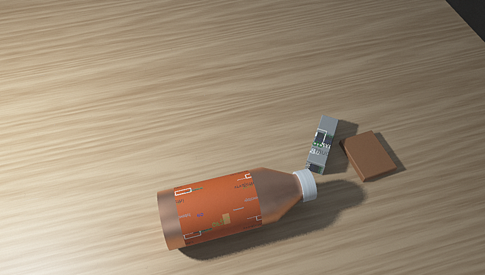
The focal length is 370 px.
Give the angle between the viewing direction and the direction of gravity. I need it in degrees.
35°.
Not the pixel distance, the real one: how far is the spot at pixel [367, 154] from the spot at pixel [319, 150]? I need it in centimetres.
5 centimetres.
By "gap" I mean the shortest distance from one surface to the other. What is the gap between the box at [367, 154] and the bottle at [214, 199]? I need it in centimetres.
6 centimetres.
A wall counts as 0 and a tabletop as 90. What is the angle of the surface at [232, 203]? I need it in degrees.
67°.
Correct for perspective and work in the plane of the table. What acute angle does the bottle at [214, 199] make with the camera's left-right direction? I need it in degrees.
15°.
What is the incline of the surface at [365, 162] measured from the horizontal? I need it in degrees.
0°.
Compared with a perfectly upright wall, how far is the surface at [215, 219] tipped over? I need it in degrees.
44°.
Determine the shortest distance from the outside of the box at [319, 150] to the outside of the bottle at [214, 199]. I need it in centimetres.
2 centimetres.
